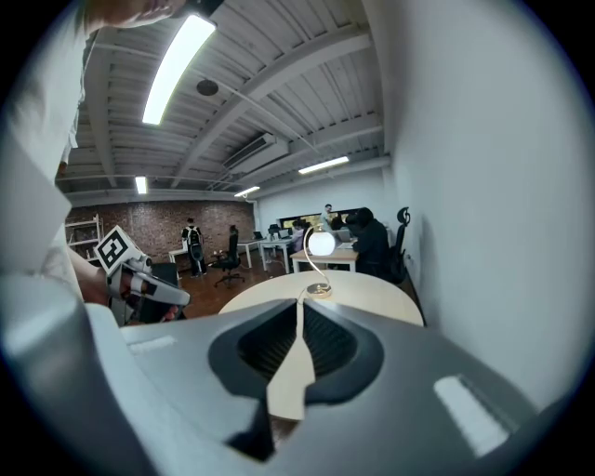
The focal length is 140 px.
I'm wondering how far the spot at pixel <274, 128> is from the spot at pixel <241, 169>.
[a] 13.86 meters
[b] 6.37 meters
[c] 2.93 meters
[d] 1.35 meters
[d] 1.35 meters

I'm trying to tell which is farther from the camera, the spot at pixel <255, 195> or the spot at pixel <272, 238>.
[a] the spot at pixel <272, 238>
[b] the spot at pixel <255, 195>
[b] the spot at pixel <255, 195>

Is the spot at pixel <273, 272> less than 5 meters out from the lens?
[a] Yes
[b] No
[a] Yes

